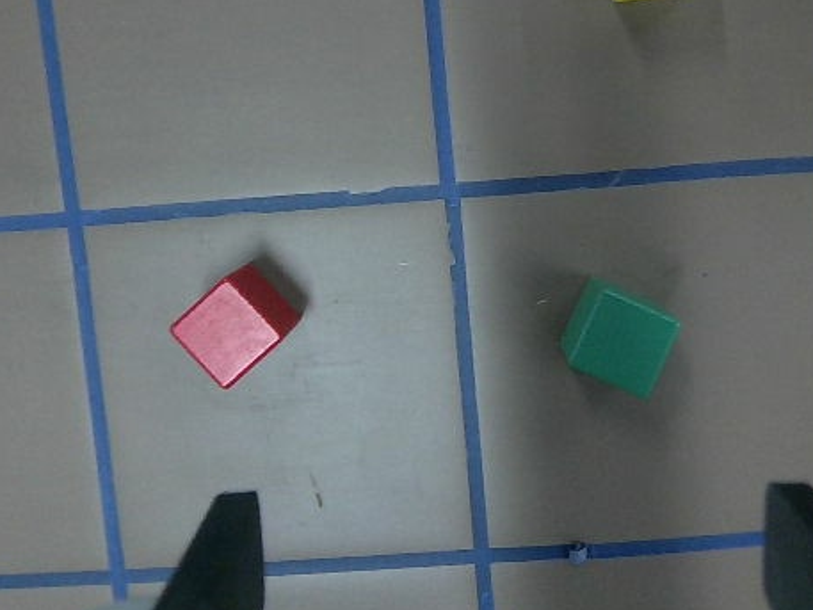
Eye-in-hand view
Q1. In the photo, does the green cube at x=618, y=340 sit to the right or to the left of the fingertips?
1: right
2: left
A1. 1

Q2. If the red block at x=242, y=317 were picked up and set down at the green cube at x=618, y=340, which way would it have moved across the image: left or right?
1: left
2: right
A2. 2

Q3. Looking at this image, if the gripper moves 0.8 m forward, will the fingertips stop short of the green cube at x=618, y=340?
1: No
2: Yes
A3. 1

